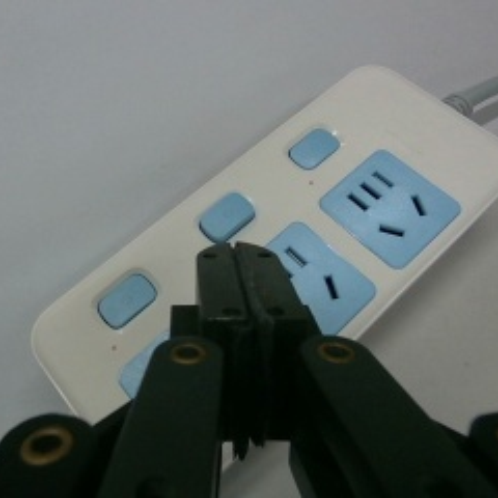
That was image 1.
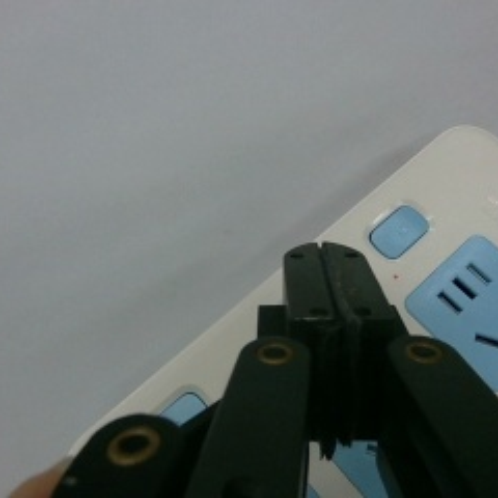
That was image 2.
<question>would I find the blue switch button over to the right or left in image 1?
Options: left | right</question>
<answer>left</answer>
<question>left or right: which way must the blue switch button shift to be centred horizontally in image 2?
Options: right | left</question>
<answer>left</answer>
